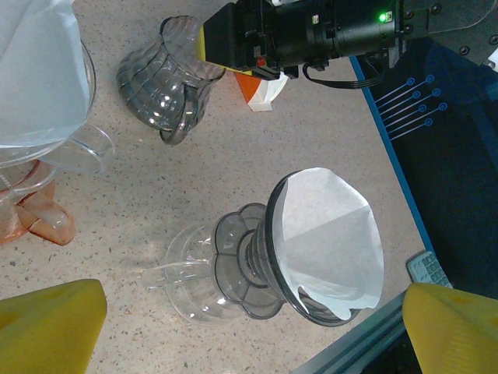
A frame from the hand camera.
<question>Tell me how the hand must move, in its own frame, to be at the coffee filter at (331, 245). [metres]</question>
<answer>0.060 m to the right / 0.074 m down / 0.121 m forward.</answer>
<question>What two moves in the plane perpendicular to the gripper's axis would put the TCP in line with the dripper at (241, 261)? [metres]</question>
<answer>0.010 m to the left / 0.093 m down.</answer>
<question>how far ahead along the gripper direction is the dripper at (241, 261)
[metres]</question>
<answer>0.124 m.</answer>
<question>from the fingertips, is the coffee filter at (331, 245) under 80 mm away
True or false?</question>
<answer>False.</answer>
